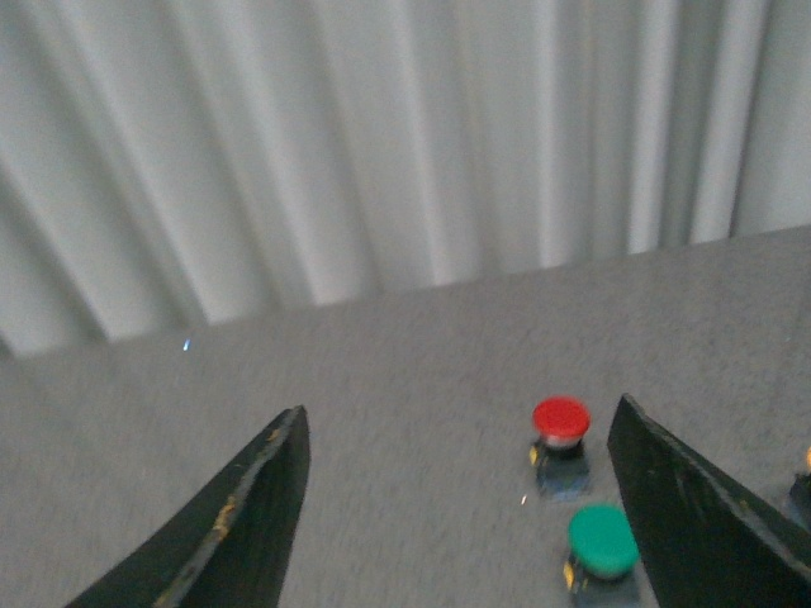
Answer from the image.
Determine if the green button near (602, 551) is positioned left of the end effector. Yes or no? No.
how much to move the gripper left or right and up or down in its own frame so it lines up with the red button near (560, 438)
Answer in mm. right: 93, down: 173
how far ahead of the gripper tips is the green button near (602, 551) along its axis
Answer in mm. 86
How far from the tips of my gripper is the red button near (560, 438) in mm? 258
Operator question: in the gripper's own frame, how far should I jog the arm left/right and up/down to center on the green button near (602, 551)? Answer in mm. right: 94, down: 174
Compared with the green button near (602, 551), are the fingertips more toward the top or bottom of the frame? Top.
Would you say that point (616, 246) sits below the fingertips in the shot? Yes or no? No.
